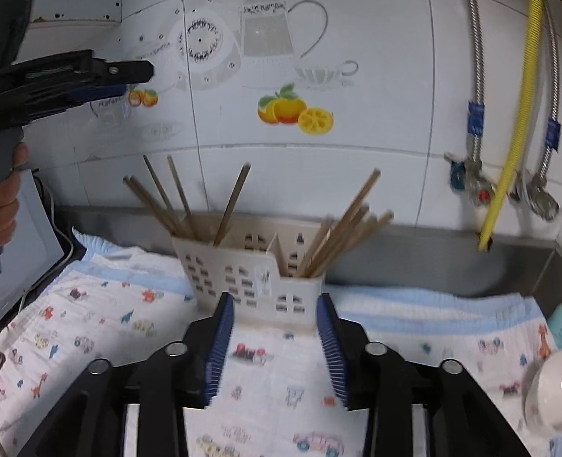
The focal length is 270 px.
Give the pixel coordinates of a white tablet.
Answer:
[23, 250]

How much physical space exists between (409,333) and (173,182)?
0.44 metres

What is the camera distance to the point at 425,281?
376 mm

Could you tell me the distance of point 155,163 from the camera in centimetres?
40.3

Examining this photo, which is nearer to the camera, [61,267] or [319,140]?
[319,140]

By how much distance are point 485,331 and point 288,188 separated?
37.8 centimetres

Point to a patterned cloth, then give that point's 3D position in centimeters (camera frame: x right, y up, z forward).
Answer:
(273, 392), at (-0.7, -19.1, 26.9)

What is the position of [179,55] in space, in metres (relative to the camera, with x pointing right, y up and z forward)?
(-0.142, 0.248, 0.300)

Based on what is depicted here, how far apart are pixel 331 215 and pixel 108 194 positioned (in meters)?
0.44

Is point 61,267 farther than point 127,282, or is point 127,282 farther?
point 61,267

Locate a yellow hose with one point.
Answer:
(519, 111)

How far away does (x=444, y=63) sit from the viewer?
0.24 m

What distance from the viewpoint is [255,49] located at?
0.929ft

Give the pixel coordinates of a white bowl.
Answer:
(560,392)

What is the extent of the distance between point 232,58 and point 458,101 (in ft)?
0.98

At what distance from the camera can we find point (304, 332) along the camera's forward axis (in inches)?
13.43

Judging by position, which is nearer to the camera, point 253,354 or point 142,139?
point 253,354

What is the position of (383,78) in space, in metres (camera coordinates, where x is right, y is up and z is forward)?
(0.127, 0.183, 0.271)

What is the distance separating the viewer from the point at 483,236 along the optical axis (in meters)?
0.32

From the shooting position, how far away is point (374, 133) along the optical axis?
1.020ft

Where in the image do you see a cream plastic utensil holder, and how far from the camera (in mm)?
(255, 280), 299 mm

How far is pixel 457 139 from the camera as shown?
0.922 ft
